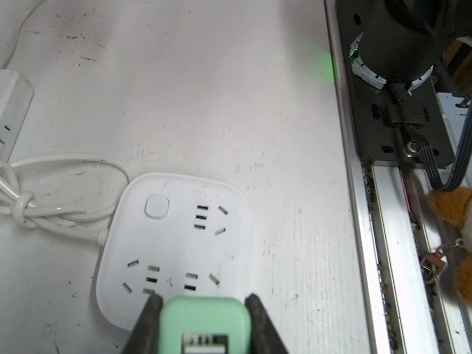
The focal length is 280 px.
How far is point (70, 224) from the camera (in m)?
0.224
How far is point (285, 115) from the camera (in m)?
0.260
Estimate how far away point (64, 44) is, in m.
0.315
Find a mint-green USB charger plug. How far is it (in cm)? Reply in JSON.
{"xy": [204, 352], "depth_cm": 7.2}
